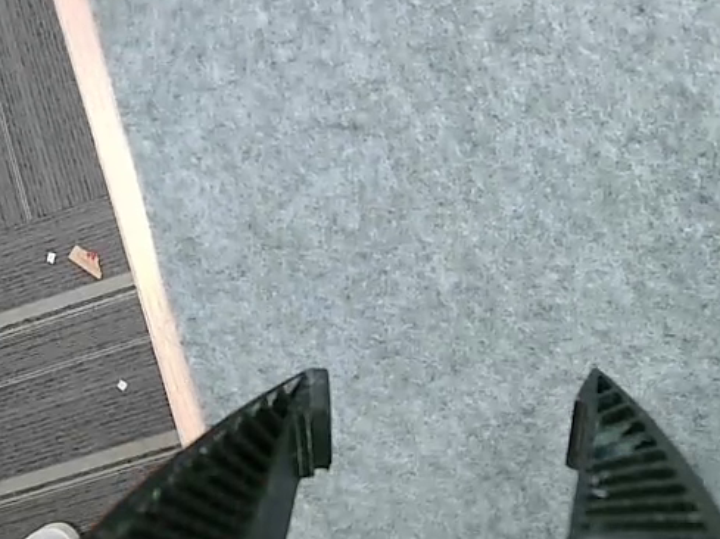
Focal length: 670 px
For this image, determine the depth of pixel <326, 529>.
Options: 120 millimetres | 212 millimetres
212 millimetres
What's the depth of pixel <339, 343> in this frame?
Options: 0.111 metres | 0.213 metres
0.213 metres
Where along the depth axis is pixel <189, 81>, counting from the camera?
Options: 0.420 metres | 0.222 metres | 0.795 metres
0.222 metres
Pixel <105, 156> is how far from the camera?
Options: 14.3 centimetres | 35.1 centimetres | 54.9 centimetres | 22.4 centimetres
22.4 centimetres
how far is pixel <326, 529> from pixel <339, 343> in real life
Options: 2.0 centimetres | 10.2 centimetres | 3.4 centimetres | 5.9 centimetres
5.9 centimetres
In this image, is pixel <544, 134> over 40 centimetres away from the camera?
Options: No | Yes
No
